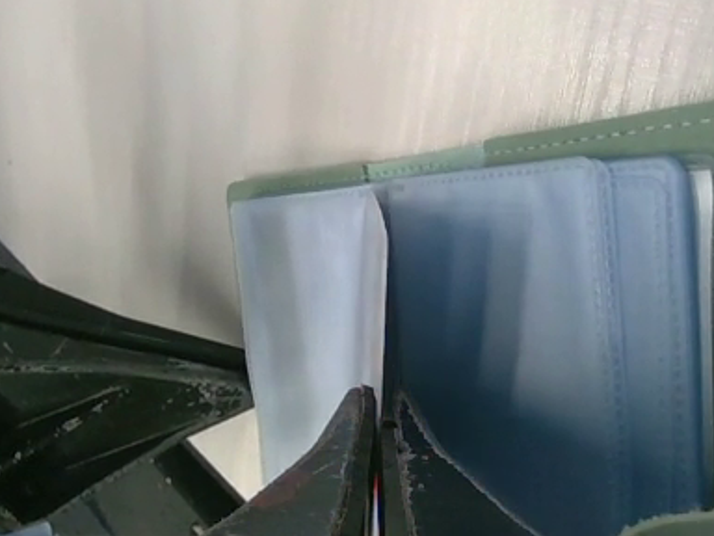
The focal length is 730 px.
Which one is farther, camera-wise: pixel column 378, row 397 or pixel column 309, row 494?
pixel column 378, row 397
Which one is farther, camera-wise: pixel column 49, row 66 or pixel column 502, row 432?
pixel column 49, row 66
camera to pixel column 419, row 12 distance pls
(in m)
0.152m
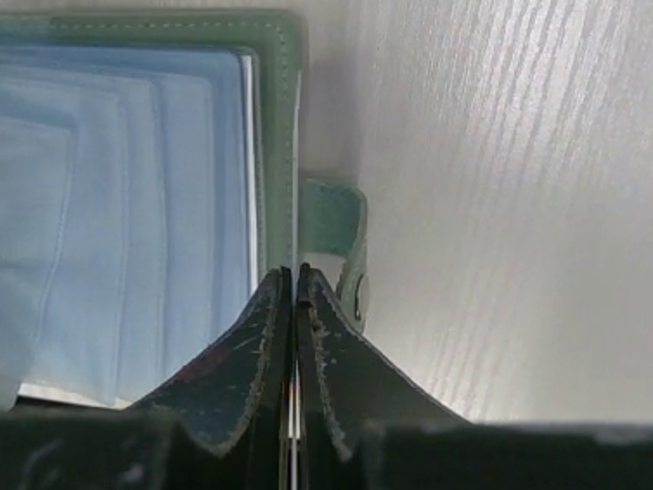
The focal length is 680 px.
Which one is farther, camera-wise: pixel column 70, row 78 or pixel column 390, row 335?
pixel column 390, row 335
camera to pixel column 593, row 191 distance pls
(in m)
0.168m
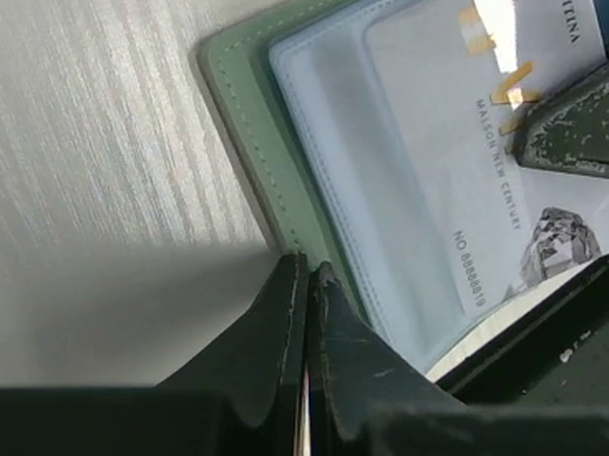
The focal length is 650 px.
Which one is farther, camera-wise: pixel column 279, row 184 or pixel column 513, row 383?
pixel column 513, row 383
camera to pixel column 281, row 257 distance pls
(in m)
0.145m
